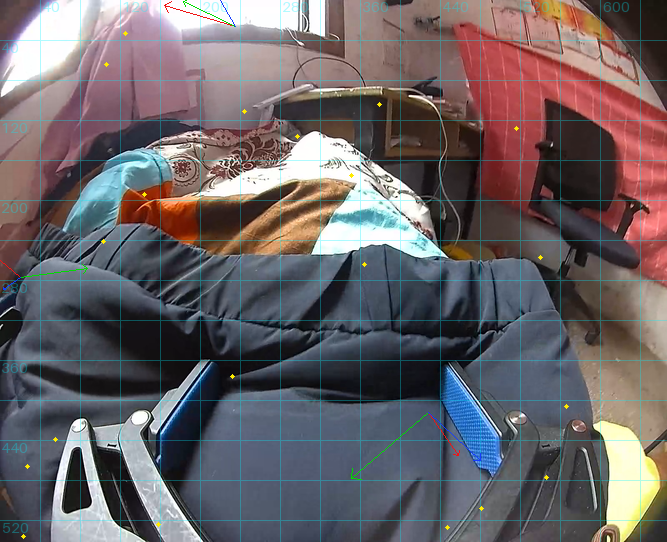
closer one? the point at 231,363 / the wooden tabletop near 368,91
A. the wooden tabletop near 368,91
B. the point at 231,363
B. the point at 231,363
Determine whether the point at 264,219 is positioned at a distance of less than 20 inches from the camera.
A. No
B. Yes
B. Yes
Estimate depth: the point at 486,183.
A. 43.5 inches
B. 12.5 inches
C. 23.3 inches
A. 43.5 inches
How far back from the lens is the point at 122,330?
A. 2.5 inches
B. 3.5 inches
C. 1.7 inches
B. 3.5 inches
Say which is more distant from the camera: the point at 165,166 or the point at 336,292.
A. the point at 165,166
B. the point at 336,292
A. the point at 165,166
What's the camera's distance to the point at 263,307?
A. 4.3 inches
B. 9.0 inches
A. 4.3 inches
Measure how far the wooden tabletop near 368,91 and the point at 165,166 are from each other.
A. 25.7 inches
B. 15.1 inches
B. 15.1 inches
